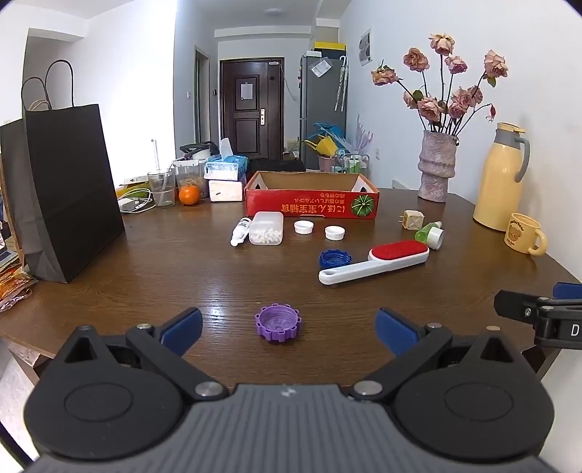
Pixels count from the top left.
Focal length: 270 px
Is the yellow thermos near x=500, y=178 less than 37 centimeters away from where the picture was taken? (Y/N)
N
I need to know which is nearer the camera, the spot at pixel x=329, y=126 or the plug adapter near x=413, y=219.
Looking at the spot at pixel x=329, y=126 and the plug adapter near x=413, y=219, the camera sits closer to the plug adapter near x=413, y=219.
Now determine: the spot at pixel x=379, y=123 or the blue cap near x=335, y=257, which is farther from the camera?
Of the spot at pixel x=379, y=123 and the blue cap near x=335, y=257, the one farther from the camera is the spot at pixel x=379, y=123.
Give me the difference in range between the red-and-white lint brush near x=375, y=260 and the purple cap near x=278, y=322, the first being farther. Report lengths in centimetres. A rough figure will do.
The depth offset of the red-and-white lint brush near x=375, y=260 relative to the purple cap near x=278, y=322 is 10 centimeters.
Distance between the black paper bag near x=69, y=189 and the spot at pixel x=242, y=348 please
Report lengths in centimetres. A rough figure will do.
Measured point to point, the black paper bag near x=69, y=189 and the spot at pixel x=242, y=348 are 44 centimeters apart.
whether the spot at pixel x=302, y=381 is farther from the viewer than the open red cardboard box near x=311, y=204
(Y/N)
N
